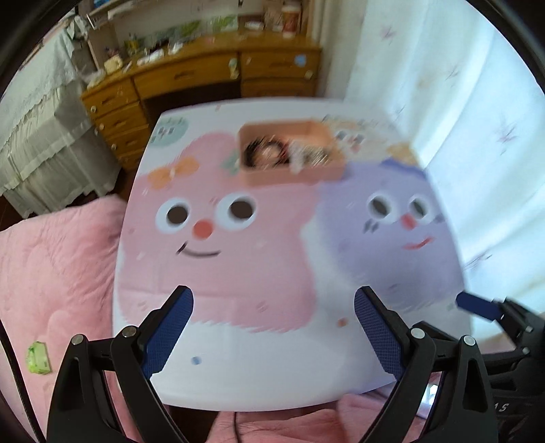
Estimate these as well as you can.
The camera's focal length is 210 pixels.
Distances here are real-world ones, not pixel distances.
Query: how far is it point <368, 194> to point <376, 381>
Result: Approximately 32.5 cm.
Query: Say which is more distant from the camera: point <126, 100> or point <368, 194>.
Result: Point <126, 100> is deeper.
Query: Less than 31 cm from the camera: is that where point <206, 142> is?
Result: no
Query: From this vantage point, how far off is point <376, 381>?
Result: 22.7 cm from the camera.
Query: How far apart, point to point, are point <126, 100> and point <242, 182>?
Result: That's roughly 89.8 cm.
